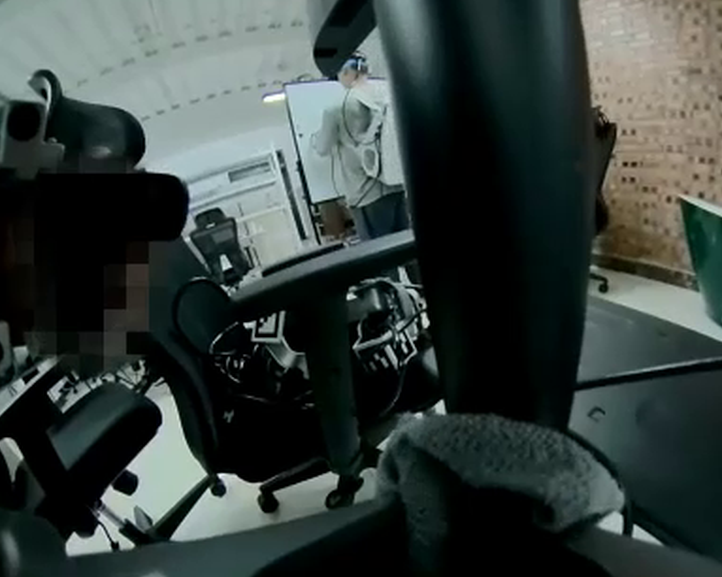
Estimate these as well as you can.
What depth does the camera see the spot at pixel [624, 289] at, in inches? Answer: About 58.8 inches
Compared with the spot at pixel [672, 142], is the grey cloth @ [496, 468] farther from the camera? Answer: No
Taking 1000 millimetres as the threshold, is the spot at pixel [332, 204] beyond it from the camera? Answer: Yes
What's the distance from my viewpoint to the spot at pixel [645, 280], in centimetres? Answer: About 152.3 centimetres
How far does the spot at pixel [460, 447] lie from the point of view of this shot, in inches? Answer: About 2.8 inches
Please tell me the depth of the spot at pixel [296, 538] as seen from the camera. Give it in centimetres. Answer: About 5.6 centimetres
